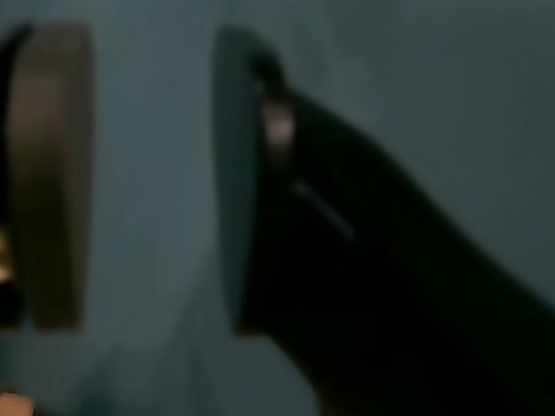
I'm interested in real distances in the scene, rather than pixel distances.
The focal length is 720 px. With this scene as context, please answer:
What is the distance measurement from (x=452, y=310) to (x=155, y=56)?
0.154 metres

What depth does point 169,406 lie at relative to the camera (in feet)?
0.655

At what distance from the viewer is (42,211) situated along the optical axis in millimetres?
83

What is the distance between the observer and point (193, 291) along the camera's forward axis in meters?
0.199

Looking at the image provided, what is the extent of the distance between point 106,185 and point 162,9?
0.054 meters

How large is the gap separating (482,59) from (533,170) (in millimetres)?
29

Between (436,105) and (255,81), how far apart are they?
107mm

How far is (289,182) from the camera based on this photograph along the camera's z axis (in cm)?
8.5

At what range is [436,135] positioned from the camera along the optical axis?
0.186 metres

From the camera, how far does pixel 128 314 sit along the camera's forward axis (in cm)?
20.3

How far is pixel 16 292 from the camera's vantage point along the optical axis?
0.090 m

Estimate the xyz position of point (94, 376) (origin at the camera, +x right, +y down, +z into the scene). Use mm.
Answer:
(-52, 47, 204)

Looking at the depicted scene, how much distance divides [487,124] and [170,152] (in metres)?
0.082

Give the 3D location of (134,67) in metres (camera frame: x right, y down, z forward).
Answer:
(-0.042, -0.041, 0.204)

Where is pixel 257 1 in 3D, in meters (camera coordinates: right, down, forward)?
(-0.006, -0.057, 0.196)

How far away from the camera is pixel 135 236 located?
20.3 centimetres

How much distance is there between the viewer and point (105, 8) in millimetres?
206
